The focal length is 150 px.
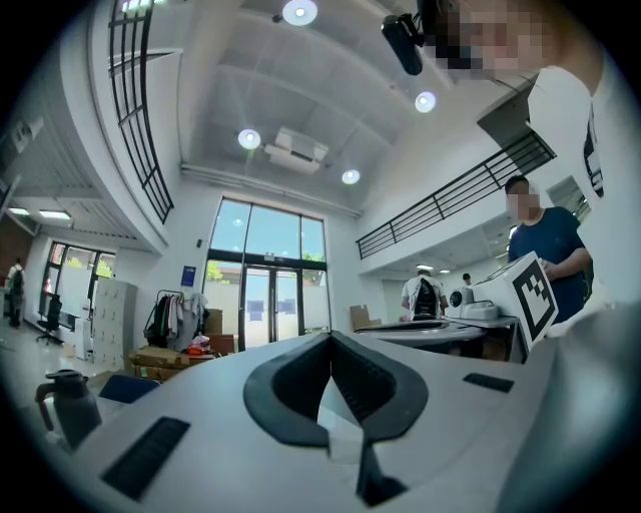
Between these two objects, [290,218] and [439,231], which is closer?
[439,231]

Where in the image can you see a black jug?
(64, 405)

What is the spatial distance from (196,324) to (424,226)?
5.917 meters

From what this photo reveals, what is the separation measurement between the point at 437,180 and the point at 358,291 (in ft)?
13.894

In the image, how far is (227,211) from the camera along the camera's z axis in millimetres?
4093

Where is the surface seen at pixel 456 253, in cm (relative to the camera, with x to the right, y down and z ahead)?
(408.0, -9.0, 390.5)

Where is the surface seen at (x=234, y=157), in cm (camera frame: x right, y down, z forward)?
(-304.5, -332.1, 410.3)

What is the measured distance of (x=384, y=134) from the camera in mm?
4105

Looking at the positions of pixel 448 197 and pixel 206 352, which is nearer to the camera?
pixel 206 352

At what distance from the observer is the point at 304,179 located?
17.970 feet

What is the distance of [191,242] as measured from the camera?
122.02 inches

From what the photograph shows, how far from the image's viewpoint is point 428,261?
450.6 centimetres

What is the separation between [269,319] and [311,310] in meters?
1.288

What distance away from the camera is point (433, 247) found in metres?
3.511

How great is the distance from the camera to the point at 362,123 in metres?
3.529

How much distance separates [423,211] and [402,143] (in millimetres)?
2641

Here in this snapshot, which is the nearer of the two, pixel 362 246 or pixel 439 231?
pixel 439 231

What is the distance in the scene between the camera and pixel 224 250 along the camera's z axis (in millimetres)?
3709
